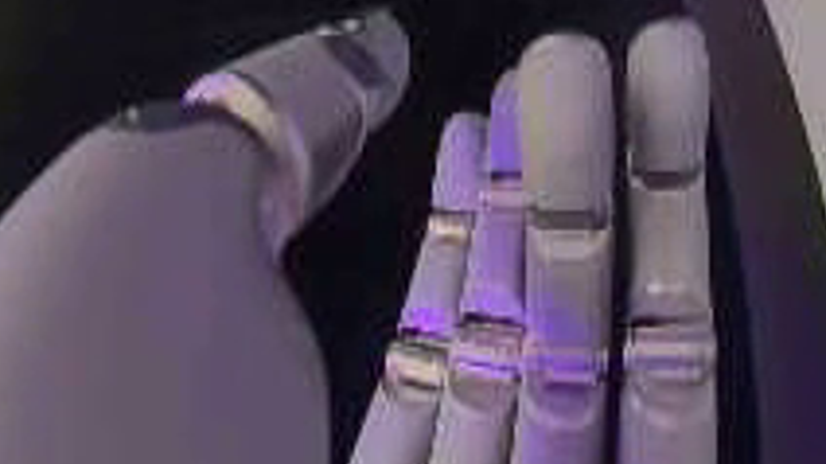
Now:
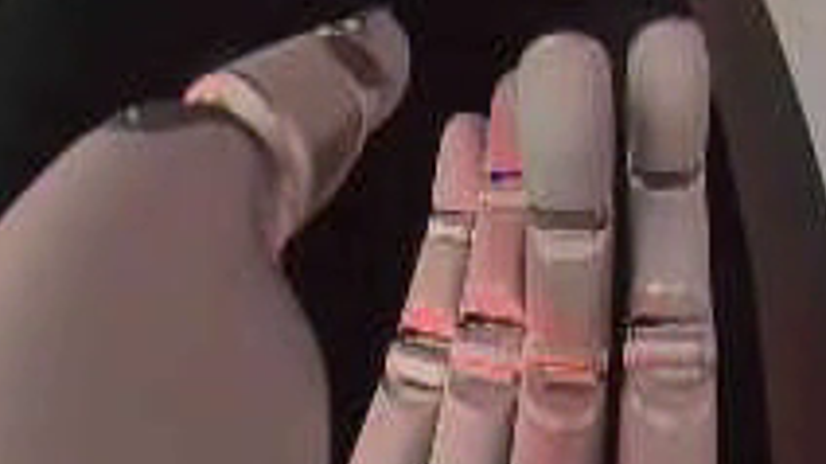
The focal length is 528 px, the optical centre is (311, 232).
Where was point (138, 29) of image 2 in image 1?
[123, 7]
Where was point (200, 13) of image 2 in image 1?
out of view
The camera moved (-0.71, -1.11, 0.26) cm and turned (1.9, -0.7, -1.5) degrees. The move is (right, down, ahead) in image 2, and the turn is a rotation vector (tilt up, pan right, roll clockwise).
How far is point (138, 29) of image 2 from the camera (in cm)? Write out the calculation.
In image 1: (123, 7)
Lens distortion: too large to triangulate
Depth ≈ 95.1 cm
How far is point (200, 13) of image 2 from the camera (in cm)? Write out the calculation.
In image 1: out of view, so can't triangulate
Depth ≈ 88.6 cm
